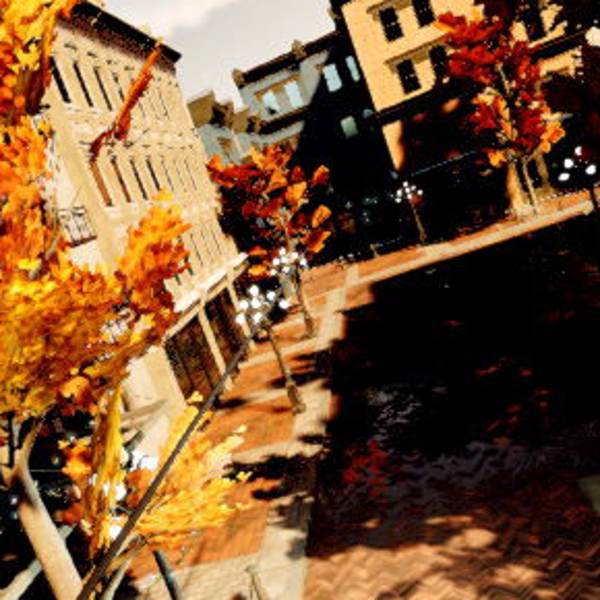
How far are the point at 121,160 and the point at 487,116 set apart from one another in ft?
67.0

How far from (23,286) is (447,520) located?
910cm

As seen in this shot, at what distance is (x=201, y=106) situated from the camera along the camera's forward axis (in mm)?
31319

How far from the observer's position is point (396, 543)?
10973 millimetres

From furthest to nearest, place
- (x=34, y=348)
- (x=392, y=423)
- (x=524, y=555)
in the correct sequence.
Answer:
(x=392, y=423) > (x=524, y=555) > (x=34, y=348)

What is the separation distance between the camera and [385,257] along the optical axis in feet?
131

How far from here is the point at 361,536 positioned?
1147cm

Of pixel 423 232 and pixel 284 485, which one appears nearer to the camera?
pixel 284 485

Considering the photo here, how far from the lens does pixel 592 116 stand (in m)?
12.1

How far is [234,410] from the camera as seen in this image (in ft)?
67.4

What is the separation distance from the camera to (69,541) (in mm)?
12952

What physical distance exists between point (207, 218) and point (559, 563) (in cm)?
2120

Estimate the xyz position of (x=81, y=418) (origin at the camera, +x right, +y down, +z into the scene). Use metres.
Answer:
(-5.24, 2.85, 15.12)

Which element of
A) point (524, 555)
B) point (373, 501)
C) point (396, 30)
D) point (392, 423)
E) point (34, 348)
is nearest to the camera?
point (34, 348)

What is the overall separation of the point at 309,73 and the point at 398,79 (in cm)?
1276

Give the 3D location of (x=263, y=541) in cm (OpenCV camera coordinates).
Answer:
(-72, 443, 1203)

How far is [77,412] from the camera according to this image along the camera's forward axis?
1494cm

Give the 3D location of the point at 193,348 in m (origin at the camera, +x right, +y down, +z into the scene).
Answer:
(-3.52, 1.59, 21.04)

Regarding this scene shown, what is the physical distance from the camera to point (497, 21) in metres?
35.1

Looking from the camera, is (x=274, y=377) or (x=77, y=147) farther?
(x=274, y=377)

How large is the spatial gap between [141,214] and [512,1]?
36.9 ft

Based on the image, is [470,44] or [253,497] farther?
[470,44]

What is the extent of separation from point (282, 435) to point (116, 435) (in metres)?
11.3
